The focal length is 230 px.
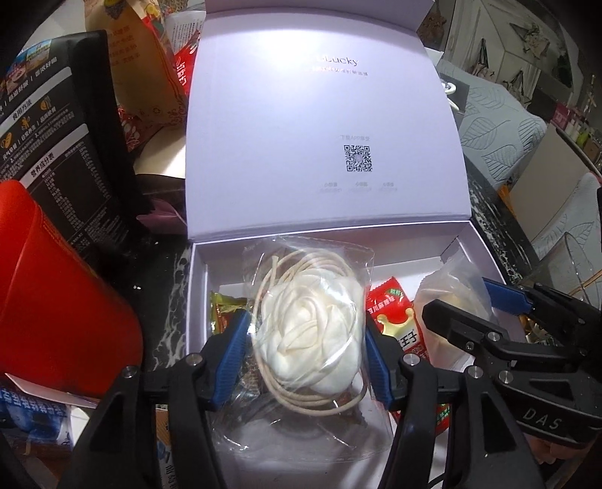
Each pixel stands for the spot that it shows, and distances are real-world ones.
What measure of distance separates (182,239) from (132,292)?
7.0cm

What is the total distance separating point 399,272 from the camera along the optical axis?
0.191 metres

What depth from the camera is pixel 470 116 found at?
418mm

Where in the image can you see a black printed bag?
[67,151]

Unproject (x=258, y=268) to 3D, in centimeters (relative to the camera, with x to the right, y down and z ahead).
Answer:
(-2.4, 0.8, 13.3)

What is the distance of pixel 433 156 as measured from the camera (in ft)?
0.491

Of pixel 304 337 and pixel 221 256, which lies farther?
pixel 221 256

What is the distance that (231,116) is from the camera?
0.126m

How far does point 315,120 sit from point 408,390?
6.09 inches

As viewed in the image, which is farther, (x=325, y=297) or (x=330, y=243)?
(x=330, y=243)

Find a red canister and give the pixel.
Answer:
(56, 301)

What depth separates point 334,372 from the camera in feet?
0.287

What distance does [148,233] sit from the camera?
19.0cm

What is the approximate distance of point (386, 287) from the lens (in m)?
0.175

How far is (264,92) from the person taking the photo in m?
0.128

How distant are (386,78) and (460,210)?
126 millimetres

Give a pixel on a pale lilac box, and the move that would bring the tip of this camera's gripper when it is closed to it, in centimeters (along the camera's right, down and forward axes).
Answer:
(199, 271), offset (-6.1, -2.5, 0.0)

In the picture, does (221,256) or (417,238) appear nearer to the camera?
(221,256)

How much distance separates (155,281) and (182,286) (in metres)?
0.029

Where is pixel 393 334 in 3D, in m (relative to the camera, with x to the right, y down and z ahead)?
(0.068, 0.058, 0.151)
